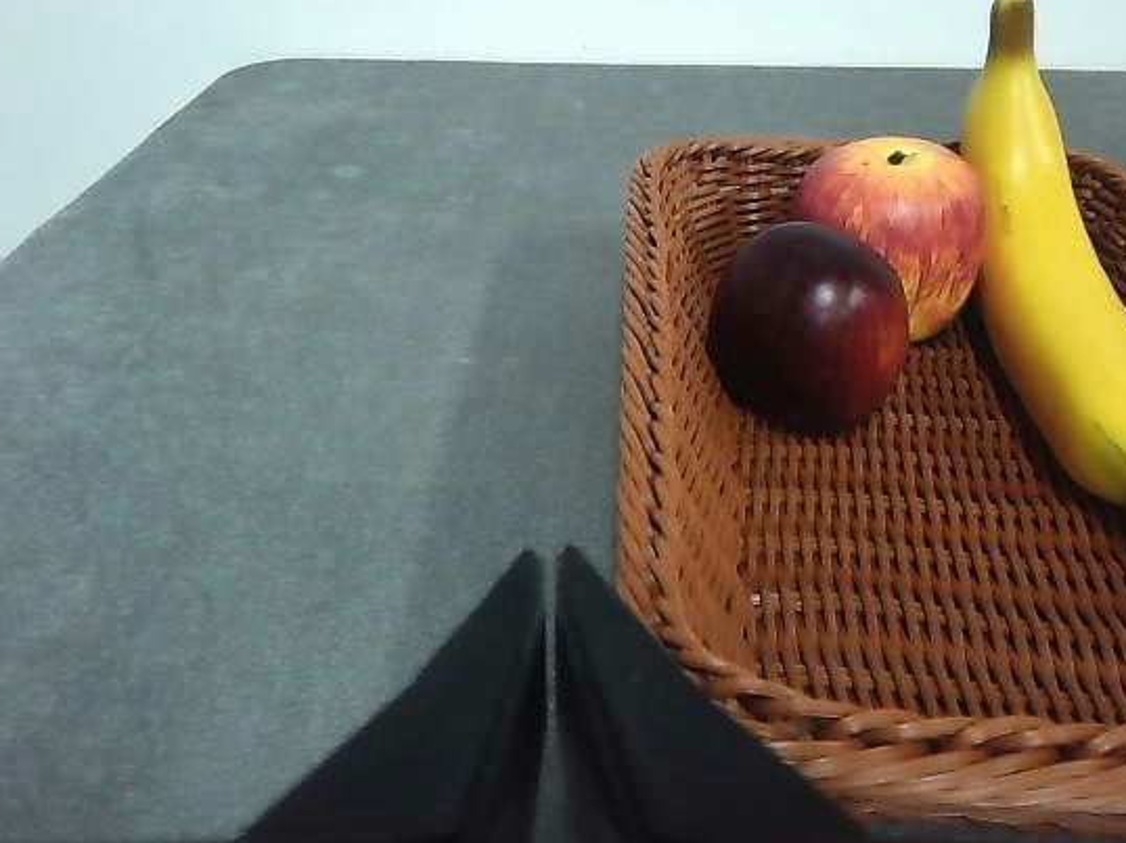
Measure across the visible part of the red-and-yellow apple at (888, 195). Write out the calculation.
True size ≈ 6.9 cm
Edges: (841, 145), (973, 286)
Size in the image = √((973 - 841)² + (286 - 145)²) = 193 px
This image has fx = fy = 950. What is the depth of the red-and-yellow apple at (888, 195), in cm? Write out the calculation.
Depth = focal length × true size / size in the image = 950 × 6.9 / 193 = 34.0 cm
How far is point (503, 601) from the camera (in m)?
0.105
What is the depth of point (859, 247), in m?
0.304
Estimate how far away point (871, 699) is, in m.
0.233
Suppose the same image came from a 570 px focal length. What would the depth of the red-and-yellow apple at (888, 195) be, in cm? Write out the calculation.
Depth = focal length × true size / size in the image = 570 × 6.9 / 193 = 20.4 cm
